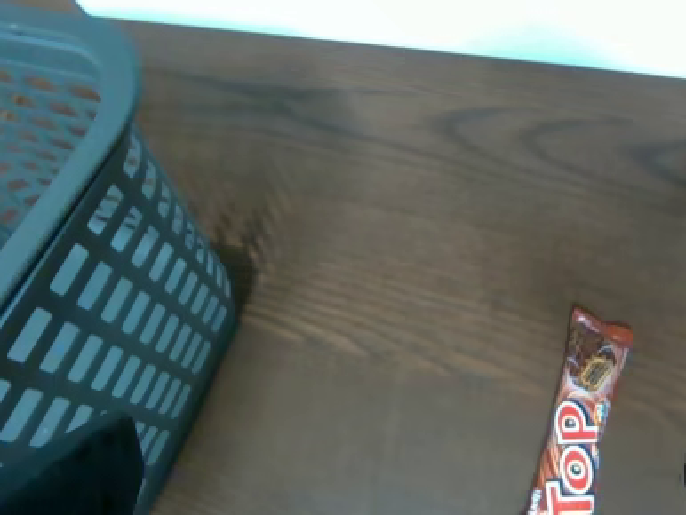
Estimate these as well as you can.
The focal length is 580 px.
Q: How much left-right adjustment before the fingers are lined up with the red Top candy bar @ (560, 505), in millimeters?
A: 109mm to the right
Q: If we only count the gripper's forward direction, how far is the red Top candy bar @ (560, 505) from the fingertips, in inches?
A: 8.5in
